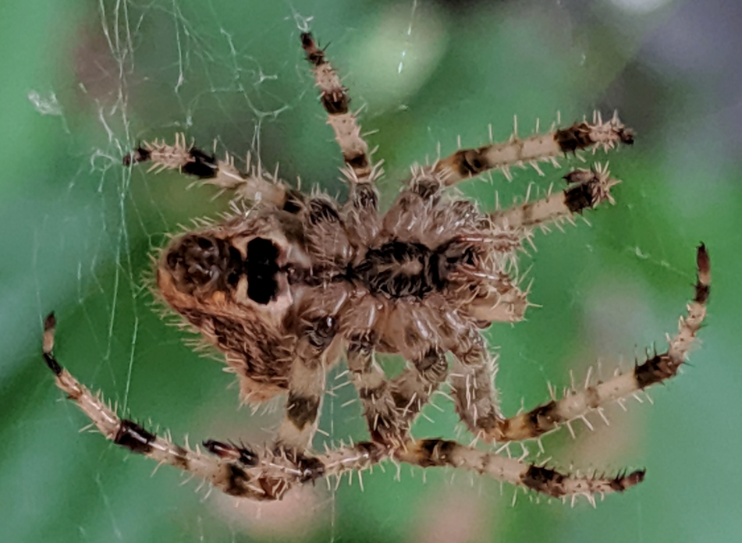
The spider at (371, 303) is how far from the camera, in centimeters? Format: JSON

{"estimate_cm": 4}

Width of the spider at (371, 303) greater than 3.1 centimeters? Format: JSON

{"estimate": false}

